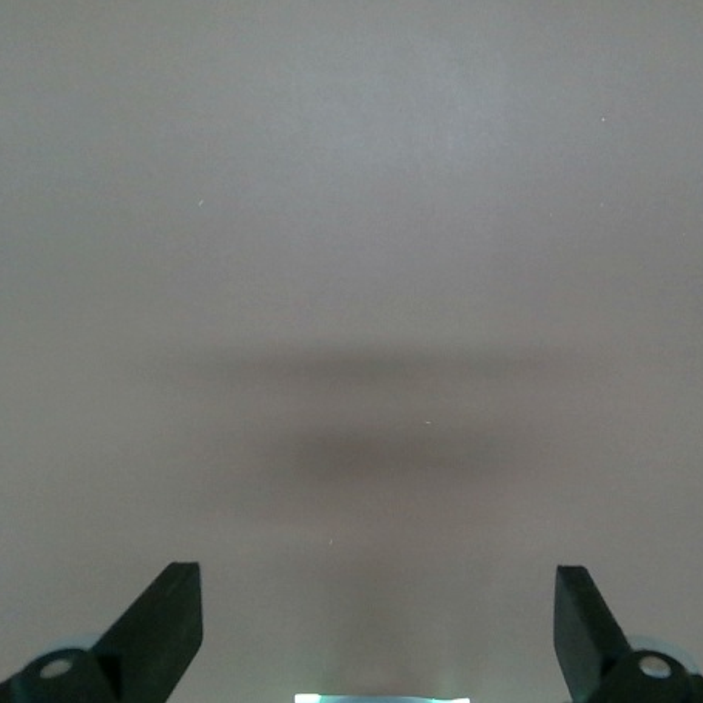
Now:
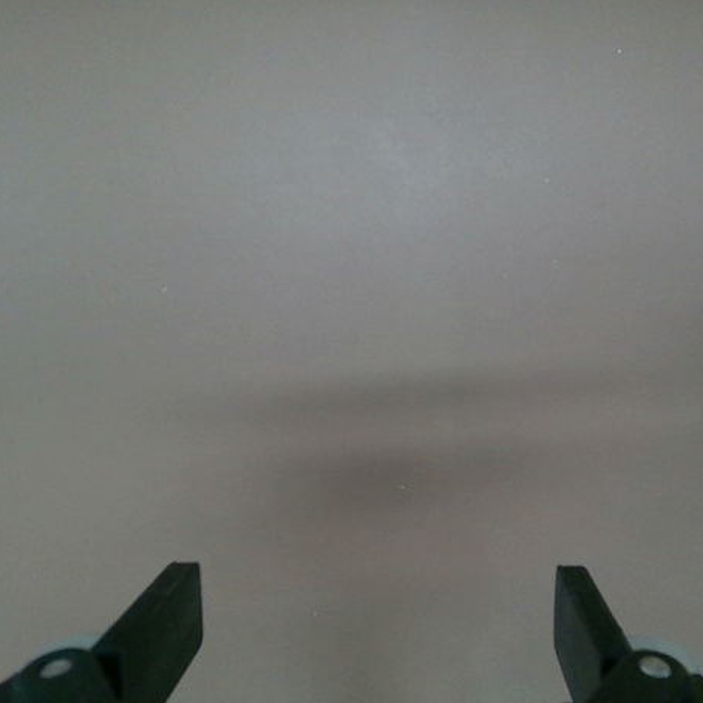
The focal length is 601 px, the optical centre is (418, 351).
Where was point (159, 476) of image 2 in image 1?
[184, 396]
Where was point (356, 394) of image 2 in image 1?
[390, 326]
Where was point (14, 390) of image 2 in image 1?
[38, 297]
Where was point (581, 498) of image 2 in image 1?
[605, 445]
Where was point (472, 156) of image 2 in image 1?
[529, 88]
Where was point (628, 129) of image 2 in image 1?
[690, 72]
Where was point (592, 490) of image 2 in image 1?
[616, 438]
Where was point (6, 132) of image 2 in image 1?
[42, 20]
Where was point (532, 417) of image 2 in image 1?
[564, 362]
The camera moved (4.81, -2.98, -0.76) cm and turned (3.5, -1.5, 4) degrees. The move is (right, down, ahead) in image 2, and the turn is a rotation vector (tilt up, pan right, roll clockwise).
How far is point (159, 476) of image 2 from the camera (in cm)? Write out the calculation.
Match in image 1: (184, 396)
Lens distortion: small
With the camera's turn undone = (184, 396) rotated by (-3.5, 1.5, -4) degrees = (205, 448)
Parallax in x = 205 − 159 = 46 px
Pixels from centre = 205 − 418 = -213 px
Depth = (focal length × move right − pixels from centre × move ahead) ÷ parallax = (601 × 4.81 − (-213) × (-0.76)) ÷ 46 = (2890.81 − 161.88) ÷ 46 = 2728.93 ÷ 46 = 59.3 cm
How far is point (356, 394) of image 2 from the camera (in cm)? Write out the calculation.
Match in image 1: (390, 326)
Lens distortion: small
With the camera's turn undone = (390, 326) rotated by (-3.5, 1.5, -4) degrees = (405, 364)
Parallax in x = 405 − 356 = 49 px
Pixels from centre = 405 − 418 = -13 px
Depth = (focal length × move right − pixels from centre × move ahead) ÷ parallax = (601 × 4.81 − (-13) × (-0.76)) ÷ 49 = (2890.81 − 9.88) ÷ 49 = 2880.93 ÷ 49 = 58.8 cm
